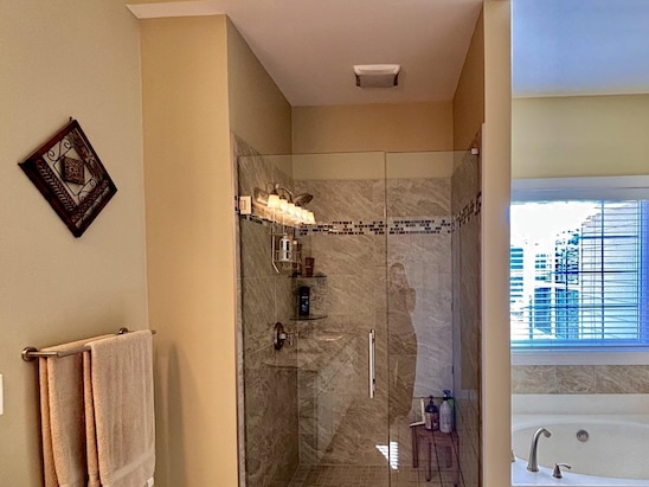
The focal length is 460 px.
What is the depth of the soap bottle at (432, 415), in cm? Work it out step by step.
Edge pixels: (431, 395), (432, 430)
Real size ≈ 22.3 cm
Apparent size = sqrt((432 - 431)^2 + (430 - 395)^2) = 35 px
Distance = focal length * real size / apparent size = 460 * 22.3 / 35 = 293.1 cm
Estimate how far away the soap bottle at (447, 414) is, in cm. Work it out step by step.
Edge pixels: (446, 390), (446, 434)
Real size ≈ 27.9 cm
Apparent size = 434 - 390 = 44 px
Distance = focal length * real size / apparent size = 460 * 27.9 / 44 = 291.7 cm
